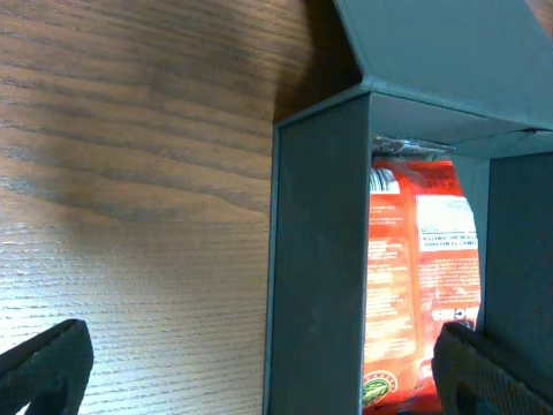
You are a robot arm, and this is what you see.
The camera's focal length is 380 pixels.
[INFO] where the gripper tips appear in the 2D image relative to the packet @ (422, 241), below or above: below
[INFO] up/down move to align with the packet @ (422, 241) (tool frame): down by 3.6 cm
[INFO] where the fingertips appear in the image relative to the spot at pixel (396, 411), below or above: above
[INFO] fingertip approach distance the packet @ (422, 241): 10.8 cm
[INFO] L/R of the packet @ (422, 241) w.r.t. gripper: right
